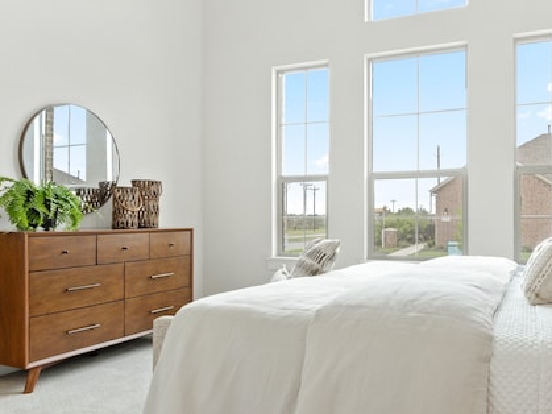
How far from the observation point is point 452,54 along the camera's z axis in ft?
13.4

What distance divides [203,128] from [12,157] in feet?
6.38

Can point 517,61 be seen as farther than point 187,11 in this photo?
No

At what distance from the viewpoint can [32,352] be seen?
10.1ft

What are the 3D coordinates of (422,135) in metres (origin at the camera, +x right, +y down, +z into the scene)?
(1.23, -0.60, 4.25)

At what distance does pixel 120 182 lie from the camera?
4323 mm

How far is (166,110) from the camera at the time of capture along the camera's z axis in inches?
188

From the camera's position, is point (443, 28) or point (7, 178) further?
point (443, 28)

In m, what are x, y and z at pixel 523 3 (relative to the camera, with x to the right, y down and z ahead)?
(1.85, -1.52, 3.68)

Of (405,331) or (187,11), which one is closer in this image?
(405,331)

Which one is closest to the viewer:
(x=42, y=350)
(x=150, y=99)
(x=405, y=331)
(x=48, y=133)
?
(x=405, y=331)

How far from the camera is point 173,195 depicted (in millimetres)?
4849

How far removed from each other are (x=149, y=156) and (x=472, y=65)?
2786mm

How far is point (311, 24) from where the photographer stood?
180 inches

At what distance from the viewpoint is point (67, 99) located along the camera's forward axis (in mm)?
3916

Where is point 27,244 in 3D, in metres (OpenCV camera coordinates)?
(-1.37, 0.20, 3.04)

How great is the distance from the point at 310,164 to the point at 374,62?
1073 millimetres

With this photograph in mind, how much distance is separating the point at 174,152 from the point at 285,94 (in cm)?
116

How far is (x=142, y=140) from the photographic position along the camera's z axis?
4.53 meters

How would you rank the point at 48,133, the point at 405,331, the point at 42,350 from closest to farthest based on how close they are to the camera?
the point at 405,331, the point at 42,350, the point at 48,133

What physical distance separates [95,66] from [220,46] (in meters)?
1.38

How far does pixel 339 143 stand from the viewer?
14.7 feet

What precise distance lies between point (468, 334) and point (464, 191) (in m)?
2.85
